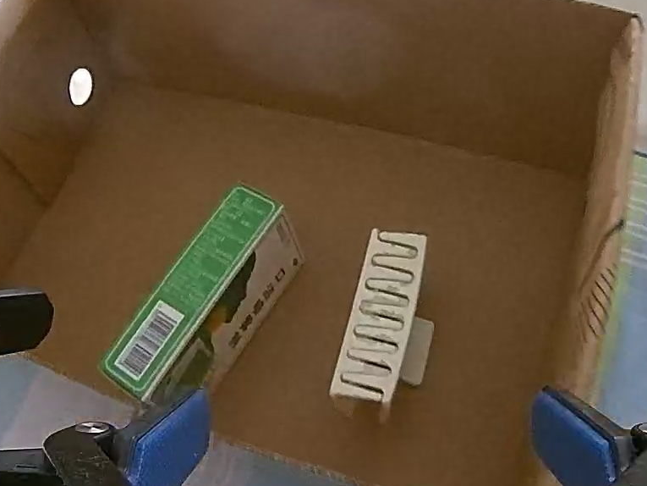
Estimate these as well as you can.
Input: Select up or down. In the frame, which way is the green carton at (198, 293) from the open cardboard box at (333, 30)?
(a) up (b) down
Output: b
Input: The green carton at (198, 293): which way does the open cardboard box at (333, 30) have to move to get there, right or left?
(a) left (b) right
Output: a
